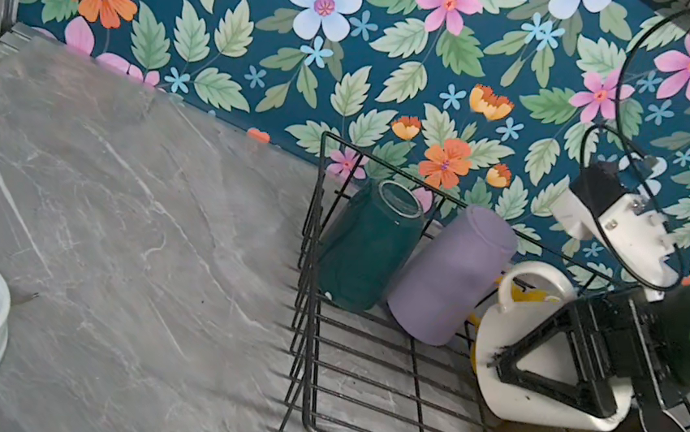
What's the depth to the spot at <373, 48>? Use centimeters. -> around 68.9 centimeters
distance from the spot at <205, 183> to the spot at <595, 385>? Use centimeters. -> around 42.9 centimeters
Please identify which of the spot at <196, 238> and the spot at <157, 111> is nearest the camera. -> the spot at <196, 238>
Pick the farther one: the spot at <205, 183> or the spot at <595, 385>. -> the spot at <205, 183>
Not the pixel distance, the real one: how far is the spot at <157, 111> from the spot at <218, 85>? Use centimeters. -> around 9.6 centimeters
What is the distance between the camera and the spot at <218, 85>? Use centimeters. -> around 71.0 centimeters
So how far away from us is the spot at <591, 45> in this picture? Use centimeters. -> around 69.1 centimeters
